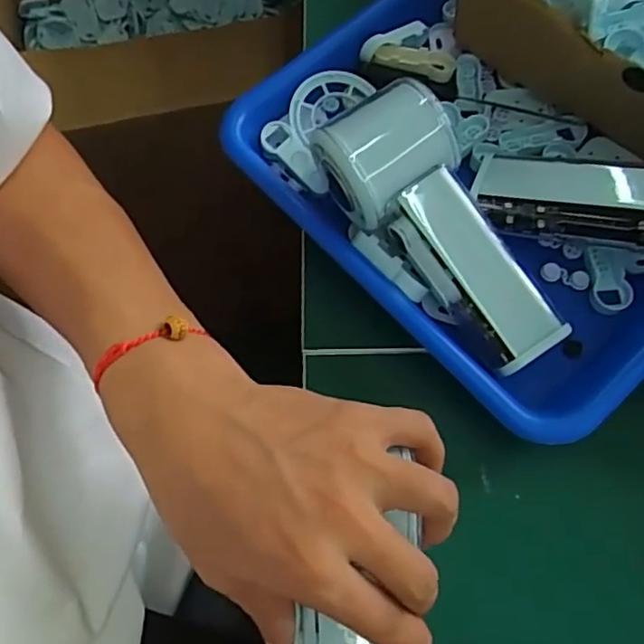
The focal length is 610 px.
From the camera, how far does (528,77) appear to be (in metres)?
0.350

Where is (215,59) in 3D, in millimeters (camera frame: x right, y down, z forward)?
(-113, -280, 650)

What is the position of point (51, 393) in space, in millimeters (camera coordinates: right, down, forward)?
(-140, 37, 316)

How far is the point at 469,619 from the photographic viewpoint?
1.073 feet

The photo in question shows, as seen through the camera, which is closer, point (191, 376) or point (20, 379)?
point (191, 376)

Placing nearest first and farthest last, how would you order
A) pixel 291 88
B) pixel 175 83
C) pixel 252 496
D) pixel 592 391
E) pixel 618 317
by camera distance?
1. pixel 252 496
2. pixel 592 391
3. pixel 618 317
4. pixel 291 88
5. pixel 175 83

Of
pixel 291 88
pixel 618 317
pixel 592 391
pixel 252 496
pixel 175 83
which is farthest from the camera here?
pixel 175 83

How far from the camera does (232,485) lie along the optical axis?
8.32 inches

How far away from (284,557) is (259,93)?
0.250 m

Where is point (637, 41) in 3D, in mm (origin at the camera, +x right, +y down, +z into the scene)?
(151, -135, 292)

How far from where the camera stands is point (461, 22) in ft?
1.173

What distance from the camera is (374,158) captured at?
0.293 m

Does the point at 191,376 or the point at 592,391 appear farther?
the point at 592,391

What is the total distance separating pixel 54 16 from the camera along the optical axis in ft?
2.634

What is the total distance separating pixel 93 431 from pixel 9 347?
2.59 inches

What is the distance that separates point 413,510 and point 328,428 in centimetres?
4.5

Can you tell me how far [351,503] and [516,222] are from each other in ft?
0.582

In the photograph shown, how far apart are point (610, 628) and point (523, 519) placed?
0.067 metres

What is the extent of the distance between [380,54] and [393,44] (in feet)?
0.042

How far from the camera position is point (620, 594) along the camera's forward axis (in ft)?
1.056

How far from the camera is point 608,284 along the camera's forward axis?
1.027 feet

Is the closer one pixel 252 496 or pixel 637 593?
pixel 252 496

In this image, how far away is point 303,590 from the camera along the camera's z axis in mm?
205
